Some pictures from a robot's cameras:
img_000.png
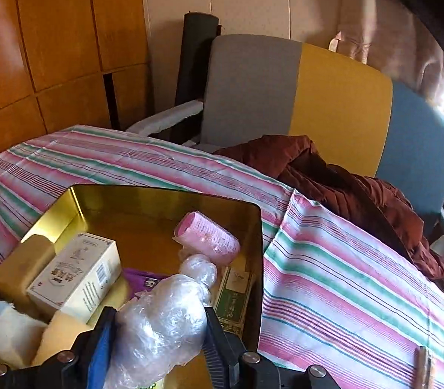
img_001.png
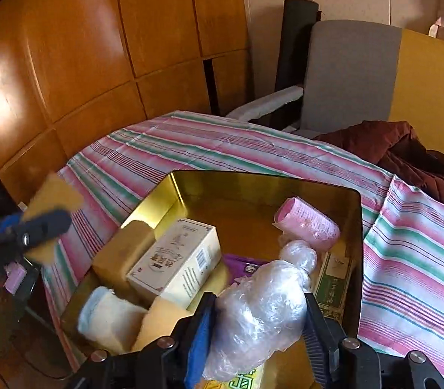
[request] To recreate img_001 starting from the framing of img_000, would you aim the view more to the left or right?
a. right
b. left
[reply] b.
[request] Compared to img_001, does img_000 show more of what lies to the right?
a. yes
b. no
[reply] a.
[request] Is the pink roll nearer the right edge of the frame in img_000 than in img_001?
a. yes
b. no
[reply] b.
